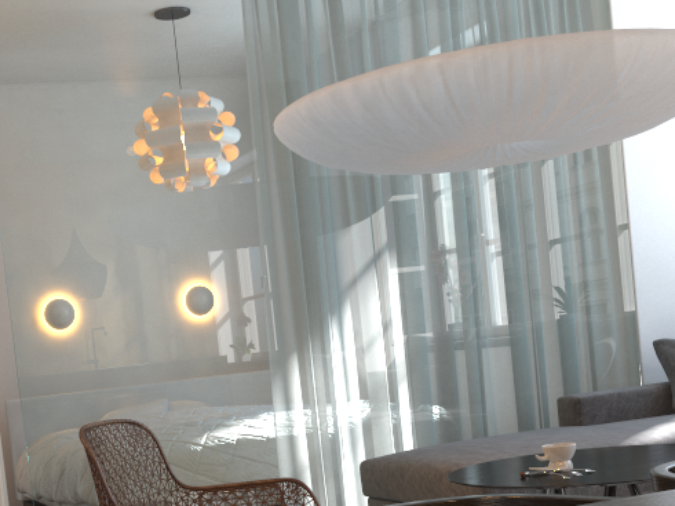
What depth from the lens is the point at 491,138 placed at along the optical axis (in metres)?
3.87

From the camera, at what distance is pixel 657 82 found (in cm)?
371

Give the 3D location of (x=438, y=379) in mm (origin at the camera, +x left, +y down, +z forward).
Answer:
(-438, 550, 5341)

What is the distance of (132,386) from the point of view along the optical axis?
4.77 metres

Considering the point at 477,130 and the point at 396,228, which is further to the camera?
the point at 396,228

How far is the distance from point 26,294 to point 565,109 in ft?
7.01

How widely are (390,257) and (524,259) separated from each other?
2.15ft

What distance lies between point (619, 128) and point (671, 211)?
2.02 m

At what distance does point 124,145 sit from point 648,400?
8.02 feet

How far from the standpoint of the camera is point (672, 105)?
3967mm

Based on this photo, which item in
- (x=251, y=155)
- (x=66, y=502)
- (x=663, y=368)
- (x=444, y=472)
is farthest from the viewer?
(x=663, y=368)

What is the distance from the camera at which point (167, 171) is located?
16.2ft

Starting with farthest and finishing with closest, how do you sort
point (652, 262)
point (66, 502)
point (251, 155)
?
point (652, 262) → point (251, 155) → point (66, 502)

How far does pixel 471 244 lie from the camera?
5.48 m

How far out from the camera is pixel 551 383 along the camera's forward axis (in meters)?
5.57

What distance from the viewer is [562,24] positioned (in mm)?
5782

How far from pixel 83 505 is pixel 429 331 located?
1682mm

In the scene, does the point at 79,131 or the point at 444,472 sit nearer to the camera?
the point at 444,472

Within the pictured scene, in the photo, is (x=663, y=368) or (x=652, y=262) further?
(x=652, y=262)

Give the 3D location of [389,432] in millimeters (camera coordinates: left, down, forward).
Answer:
(-224, 762, 5213)

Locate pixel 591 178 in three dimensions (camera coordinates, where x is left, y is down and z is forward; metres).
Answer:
(-1.13, -0.32, 5.77)

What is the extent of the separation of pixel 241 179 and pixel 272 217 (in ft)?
0.64

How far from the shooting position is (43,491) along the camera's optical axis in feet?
15.0
